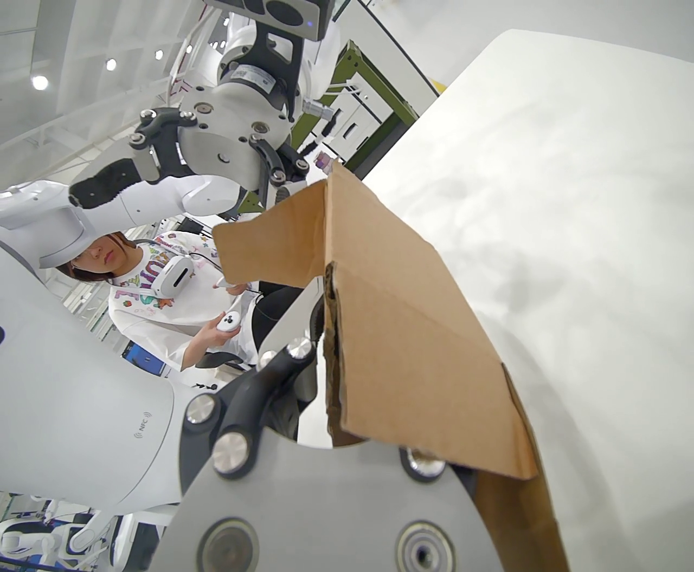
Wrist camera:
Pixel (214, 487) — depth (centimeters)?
5.2 cm
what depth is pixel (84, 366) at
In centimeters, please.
34.2 cm
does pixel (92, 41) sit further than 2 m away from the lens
yes
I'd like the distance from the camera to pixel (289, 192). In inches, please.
6.3 in
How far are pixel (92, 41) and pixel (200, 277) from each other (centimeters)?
526.9 cm
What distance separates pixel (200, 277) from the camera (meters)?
0.850 m
